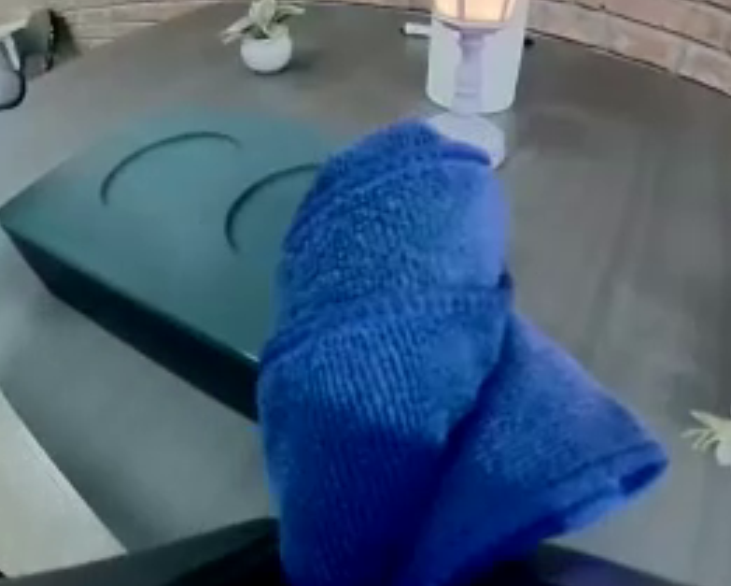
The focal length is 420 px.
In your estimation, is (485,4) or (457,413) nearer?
(457,413)

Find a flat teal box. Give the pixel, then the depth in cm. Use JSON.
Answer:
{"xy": [161, 236], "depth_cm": 17.4}

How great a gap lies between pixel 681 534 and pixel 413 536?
154 millimetres

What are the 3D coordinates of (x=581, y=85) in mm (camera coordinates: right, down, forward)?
(263, -257, 464)

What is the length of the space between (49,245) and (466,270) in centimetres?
19.7

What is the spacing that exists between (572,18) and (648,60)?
13.4 centimetres

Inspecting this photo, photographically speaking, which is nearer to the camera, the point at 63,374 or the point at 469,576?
the point at 469,576

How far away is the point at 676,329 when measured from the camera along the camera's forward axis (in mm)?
214

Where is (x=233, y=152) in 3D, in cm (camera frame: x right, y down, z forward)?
(-7.1, -7.6, 21.9)

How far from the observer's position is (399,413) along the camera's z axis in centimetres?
7.7

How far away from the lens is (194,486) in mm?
165

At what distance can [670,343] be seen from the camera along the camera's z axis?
0.21 m

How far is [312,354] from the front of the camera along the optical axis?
0.08 m

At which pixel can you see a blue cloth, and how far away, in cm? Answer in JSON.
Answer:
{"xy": [413, 368], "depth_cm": 8.0}

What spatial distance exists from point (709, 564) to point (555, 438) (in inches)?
5.98

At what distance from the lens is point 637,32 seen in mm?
525

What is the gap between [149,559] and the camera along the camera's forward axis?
0.07 m

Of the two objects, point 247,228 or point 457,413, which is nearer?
point 457,413

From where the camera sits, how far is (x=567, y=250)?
261 millimetres
